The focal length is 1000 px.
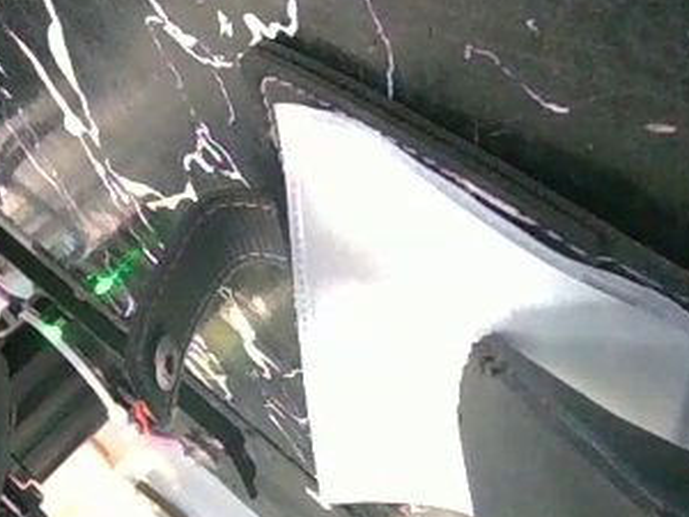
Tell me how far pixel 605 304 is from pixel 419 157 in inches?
1.10

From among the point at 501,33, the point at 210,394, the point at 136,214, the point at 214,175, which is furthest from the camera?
the point at 210,394

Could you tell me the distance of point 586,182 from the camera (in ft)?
0.366

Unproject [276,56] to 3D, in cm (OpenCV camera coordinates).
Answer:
(-1.0, -2.8, 13.5)

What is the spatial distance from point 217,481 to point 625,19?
462 millimetres

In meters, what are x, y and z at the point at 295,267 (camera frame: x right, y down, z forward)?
(-0.009, 0.001, 0.163)

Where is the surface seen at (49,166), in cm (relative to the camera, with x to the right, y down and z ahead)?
(-8.6, -2.7, 28.3)

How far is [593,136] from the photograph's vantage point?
10.5cm

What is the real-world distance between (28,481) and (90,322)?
7.2cm

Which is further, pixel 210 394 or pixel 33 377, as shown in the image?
pixel 33 377

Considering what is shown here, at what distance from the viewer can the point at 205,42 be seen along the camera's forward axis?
0.499 feet

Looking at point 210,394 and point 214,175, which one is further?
point 210,394

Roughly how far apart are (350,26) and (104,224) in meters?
0.177

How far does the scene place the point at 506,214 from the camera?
12.0cm

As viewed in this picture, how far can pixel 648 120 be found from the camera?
0.098 metres

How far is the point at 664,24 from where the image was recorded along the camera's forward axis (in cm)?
8.8

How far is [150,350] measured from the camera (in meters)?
0.200

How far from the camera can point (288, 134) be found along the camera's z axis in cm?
14.1

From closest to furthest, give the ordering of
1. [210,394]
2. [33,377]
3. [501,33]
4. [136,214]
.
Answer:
[501,33]
[136,214]
[210,394]
[33,377]

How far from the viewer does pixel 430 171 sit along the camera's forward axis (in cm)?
12.4

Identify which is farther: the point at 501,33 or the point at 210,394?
the point at 210,394

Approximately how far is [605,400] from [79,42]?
0.121 metres

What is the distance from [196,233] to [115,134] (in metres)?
0.042
